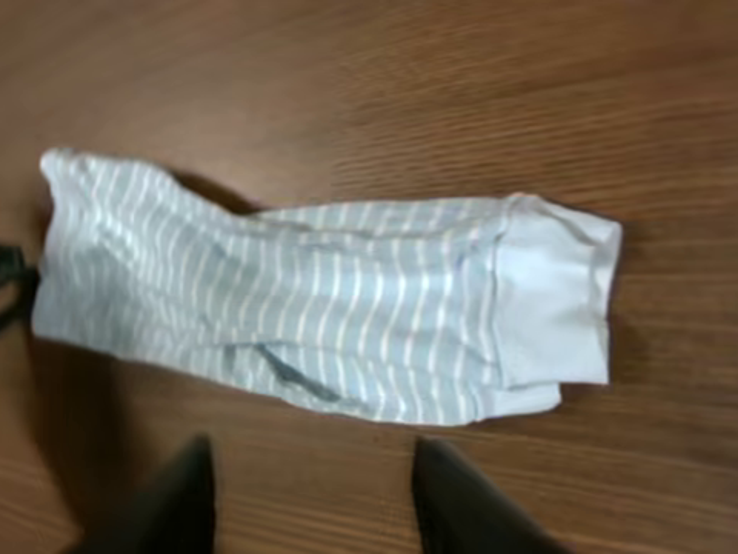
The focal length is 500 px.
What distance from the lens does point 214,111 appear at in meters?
0.264

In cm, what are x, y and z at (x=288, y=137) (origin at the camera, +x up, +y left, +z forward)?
(6.9, 4.0, 24.5)

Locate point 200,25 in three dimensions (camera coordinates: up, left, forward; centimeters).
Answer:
(14.0, 9.4, 26.8)

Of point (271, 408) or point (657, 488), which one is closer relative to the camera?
point (657, 488)

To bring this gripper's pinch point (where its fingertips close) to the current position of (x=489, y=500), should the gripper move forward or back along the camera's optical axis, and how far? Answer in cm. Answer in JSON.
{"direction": "back", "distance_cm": 2.6}

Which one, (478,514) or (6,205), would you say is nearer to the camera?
(478,514)

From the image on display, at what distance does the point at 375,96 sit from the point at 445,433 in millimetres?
151

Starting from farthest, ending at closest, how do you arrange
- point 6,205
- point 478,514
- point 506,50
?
point 6,205, point 506,50, point 478,514

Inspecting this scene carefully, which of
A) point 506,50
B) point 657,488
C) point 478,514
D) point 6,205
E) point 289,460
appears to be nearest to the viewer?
point 478,514

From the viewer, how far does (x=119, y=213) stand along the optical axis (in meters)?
0.261

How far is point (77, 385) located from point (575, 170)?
1.012ft

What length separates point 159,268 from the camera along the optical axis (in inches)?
9.95

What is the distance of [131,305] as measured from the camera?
0.275 m

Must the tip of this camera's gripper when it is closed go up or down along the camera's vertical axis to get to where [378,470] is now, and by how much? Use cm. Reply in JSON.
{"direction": "down", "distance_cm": 5.2}

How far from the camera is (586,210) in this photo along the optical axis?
0.632 ft

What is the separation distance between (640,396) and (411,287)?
0.091 meters

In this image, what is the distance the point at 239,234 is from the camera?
237 mm

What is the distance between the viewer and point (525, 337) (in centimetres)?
18.9

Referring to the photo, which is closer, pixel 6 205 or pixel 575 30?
pixel 575 30

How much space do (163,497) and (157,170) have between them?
0.731 feet

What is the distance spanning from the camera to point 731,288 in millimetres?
175

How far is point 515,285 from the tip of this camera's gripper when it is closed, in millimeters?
120

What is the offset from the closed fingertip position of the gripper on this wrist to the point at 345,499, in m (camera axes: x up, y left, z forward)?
(-0.068, 0.003, 0.136)

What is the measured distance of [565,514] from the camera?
0.194 m

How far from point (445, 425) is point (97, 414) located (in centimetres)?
22.1

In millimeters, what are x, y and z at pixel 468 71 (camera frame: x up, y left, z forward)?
(85, -41, 210)

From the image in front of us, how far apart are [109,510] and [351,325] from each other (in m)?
0.208
